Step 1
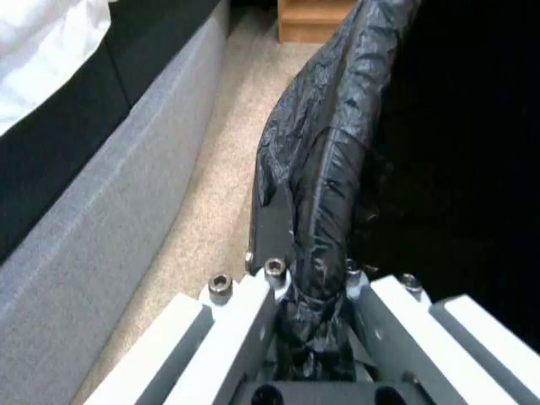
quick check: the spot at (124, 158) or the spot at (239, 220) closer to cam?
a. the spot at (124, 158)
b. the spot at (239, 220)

a

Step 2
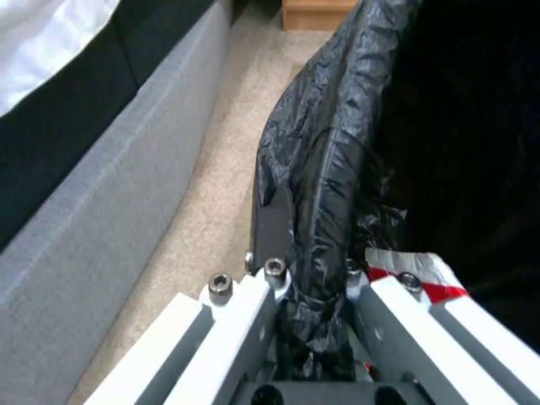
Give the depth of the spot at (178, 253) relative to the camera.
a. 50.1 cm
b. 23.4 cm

a

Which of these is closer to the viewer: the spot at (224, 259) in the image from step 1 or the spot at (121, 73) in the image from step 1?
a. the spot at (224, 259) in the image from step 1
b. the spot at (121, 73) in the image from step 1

b

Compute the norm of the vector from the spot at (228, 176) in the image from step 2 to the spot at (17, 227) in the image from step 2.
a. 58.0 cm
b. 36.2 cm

b

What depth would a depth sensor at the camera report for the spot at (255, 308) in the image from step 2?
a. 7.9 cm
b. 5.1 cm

a

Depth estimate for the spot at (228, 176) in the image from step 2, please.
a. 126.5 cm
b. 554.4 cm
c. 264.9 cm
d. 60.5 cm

d

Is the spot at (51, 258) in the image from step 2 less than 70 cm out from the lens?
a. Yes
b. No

a

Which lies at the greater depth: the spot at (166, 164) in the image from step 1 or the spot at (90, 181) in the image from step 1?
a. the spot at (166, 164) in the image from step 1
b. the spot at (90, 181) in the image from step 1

a

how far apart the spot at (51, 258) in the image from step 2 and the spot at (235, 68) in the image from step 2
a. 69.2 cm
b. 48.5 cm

a

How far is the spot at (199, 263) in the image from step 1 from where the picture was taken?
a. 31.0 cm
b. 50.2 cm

b

